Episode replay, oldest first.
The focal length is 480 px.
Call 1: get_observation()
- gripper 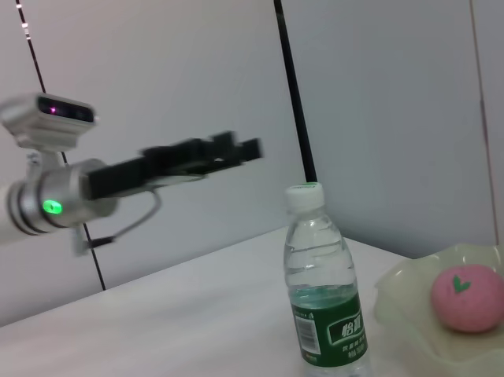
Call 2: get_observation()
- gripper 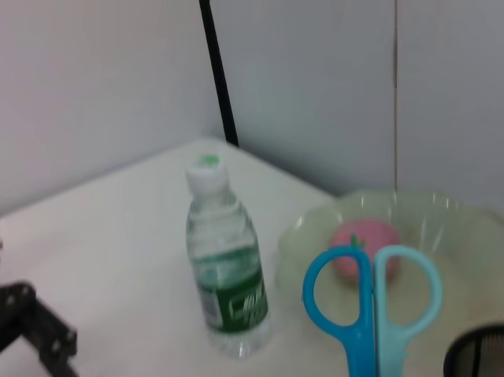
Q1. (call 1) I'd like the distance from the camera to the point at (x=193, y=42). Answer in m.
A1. 0.785 m.

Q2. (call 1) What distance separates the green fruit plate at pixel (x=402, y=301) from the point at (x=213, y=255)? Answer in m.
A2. 0.423 m.

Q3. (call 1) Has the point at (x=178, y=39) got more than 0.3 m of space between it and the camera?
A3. Yes.

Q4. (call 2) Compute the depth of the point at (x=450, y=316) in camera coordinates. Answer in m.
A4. 0.436 m.

